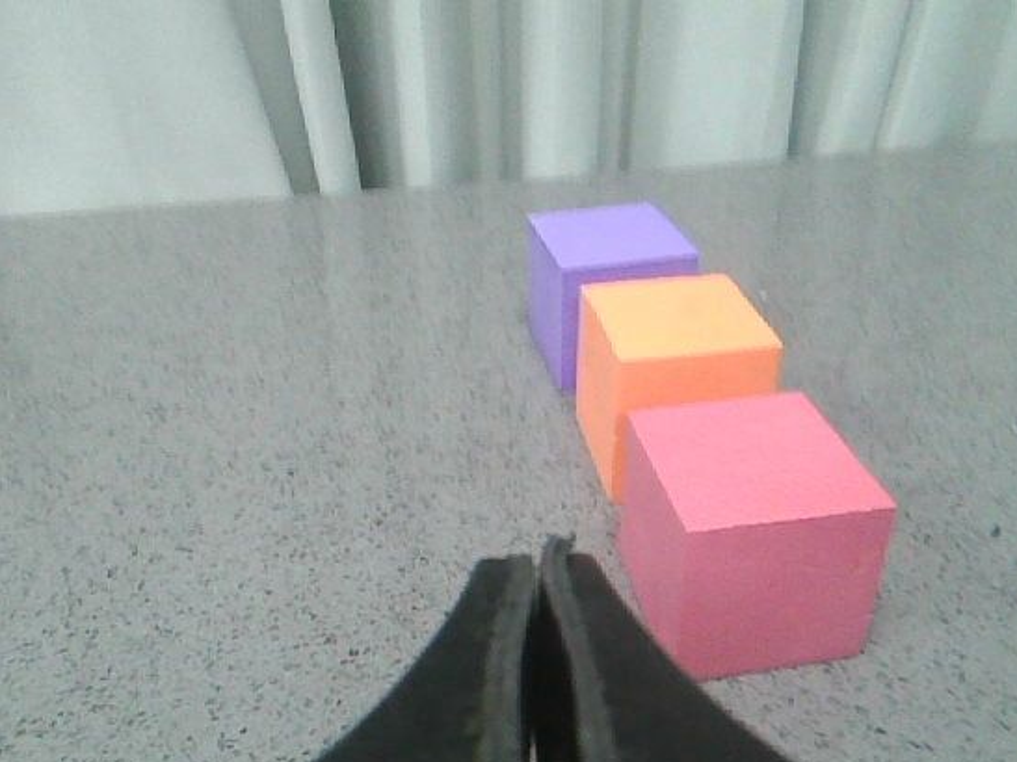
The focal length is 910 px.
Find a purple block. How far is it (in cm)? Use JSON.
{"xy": [612, 242], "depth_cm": 39.0}
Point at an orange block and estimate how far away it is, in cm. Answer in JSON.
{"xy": [683, 339], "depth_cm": 31.6}
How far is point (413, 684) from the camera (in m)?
0.083
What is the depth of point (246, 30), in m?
0.549
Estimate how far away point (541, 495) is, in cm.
34.0
